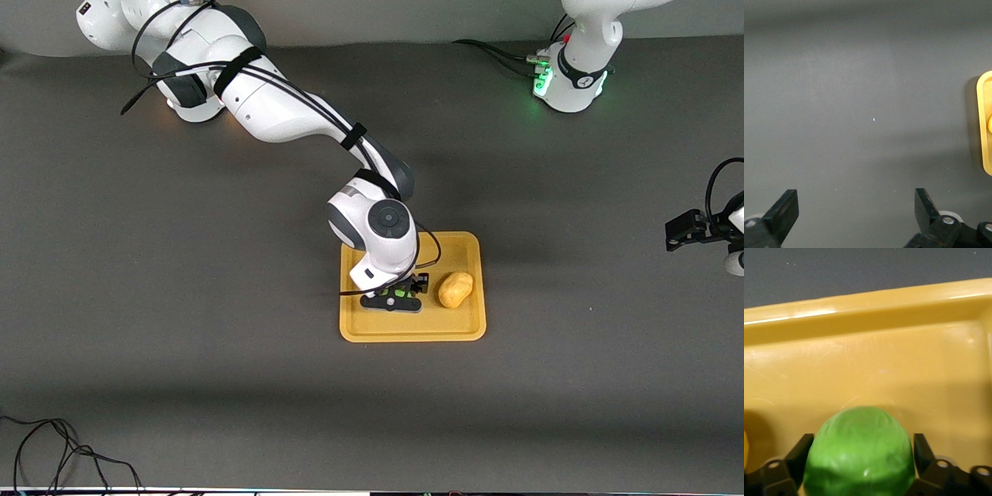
**Question:** Q: distance between the small round bright green apple @ x=860, y=452 and the surface at x=869, y=487, in cm? Leave out the unit.
**Answer:** 1.9

**Question:** What's the camera's distance to the small round bright green apple @ x=860, y=452, in cm? Leave out the unit.
**Answer:** 11.3

**Question:** Compare the depth of the surface at x=925, y=402 and the surface at x=803, y=442. Which is farther?
**Answer:** surface at x=925, y=402

**Question:** Is the surface at x=883, y=321 set back farther from the camera than the surface at x=776, y=470? Reply YES or NO.
**Answer:** YES

